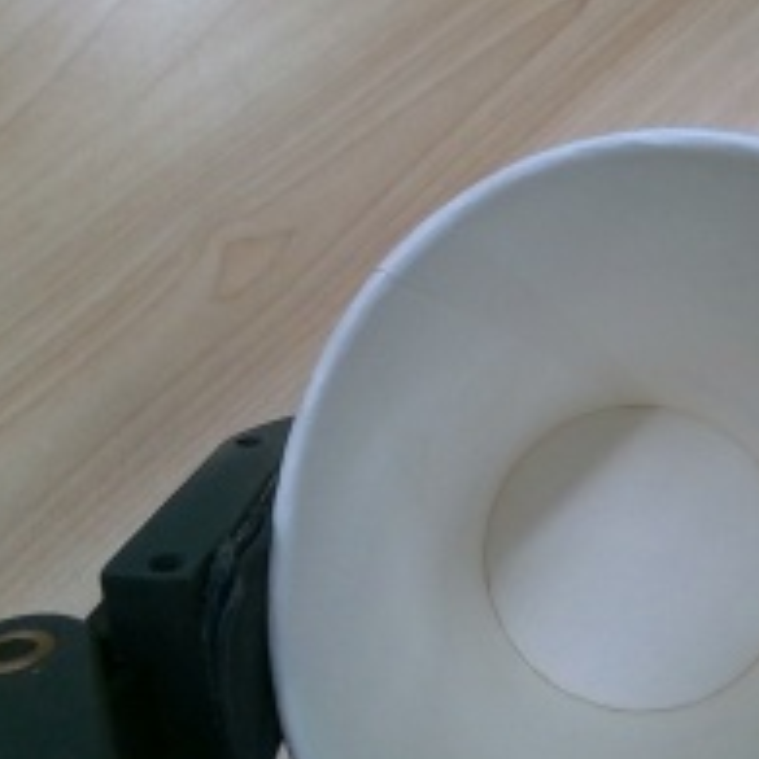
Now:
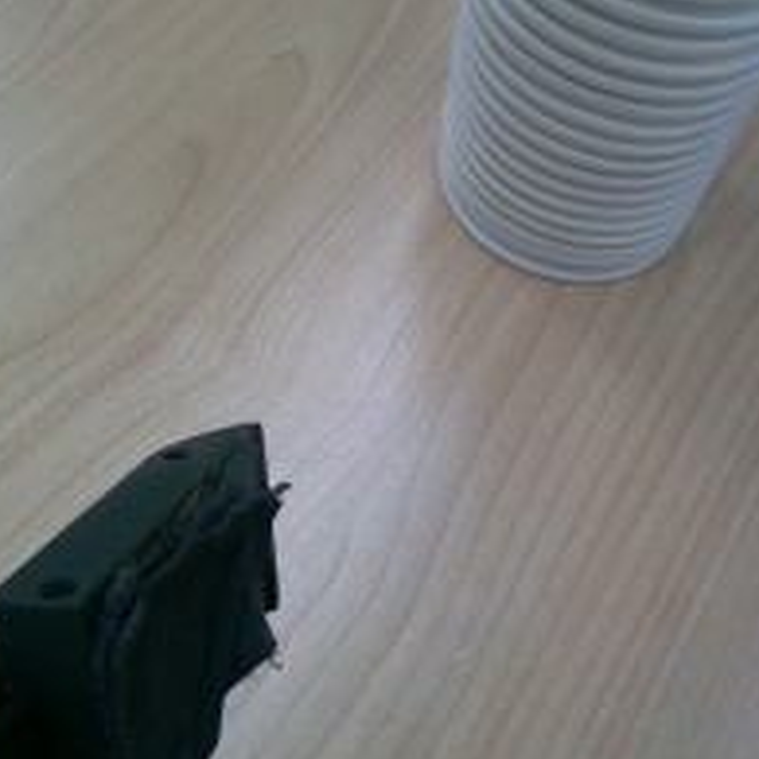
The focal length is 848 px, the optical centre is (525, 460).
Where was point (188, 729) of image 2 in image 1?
on the gripper
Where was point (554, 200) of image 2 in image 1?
out of view
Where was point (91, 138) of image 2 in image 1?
out of view
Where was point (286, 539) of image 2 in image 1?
out of view
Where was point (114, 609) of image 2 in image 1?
on the gripper
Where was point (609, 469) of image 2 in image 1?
out of view
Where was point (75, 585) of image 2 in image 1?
on the gripper
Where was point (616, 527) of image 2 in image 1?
out of view
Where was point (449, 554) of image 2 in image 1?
out of view
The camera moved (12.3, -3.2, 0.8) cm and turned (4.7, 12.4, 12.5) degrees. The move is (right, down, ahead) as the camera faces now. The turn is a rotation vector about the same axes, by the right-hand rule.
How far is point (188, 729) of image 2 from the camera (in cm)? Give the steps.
In image 1: it moves with the camera, so can't triangulate
Estimated depth ≈ 7.7 cm
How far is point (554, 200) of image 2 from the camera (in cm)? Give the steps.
In image 1: out of view, so can't triangulate
Estimated depth ≈ 19.8 cm
